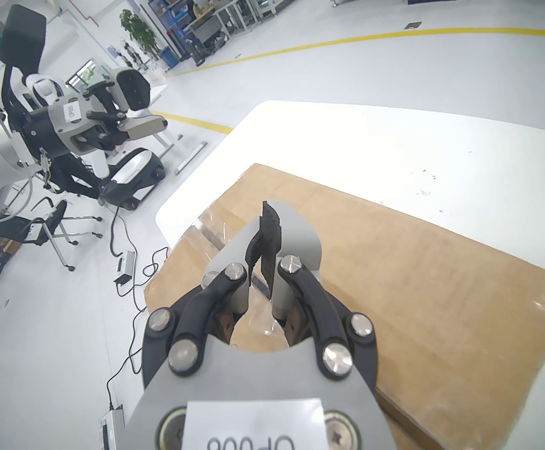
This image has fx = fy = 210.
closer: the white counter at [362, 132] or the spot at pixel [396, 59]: white counter at [362, 132]
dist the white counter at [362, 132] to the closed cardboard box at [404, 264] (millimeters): 393
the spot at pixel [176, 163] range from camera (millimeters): 2270
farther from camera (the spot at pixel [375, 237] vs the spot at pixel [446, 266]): spot at pixel [375, 237]
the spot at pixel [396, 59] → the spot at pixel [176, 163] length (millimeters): 2249
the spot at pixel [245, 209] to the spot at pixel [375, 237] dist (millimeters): 143
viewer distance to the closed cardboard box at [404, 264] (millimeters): 139
